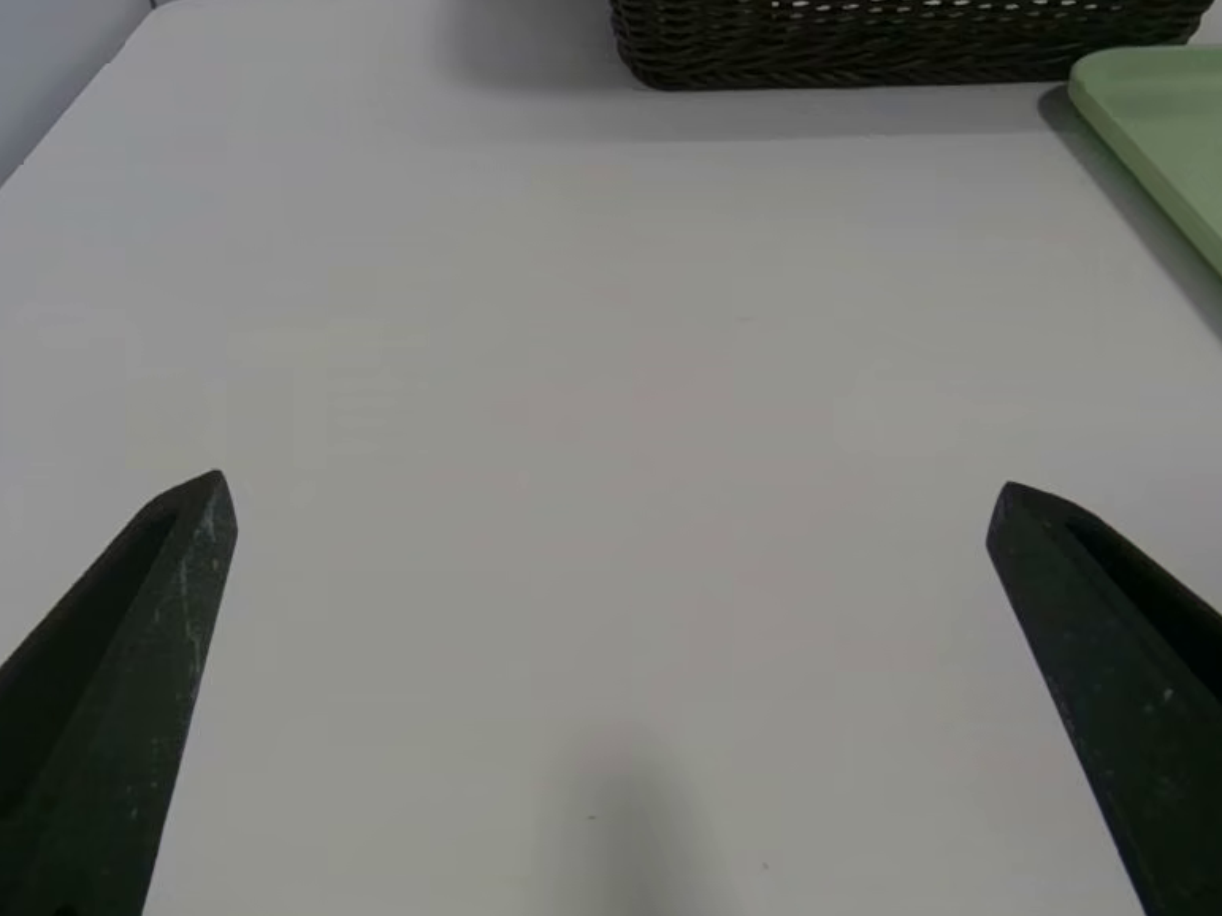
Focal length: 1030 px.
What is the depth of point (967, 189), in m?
0.367
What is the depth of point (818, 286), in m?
0.324
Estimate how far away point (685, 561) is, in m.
0.240
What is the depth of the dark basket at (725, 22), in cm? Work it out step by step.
Actual size ≈ 23.8 cm
Edges: (614, 25), (1197, 25)
Size in the image = 1197 - 614 = 583 px
Distance from the camera = focal length × actual size / size in the image = 1030 × 23.8 / 583 = 42.0 cm
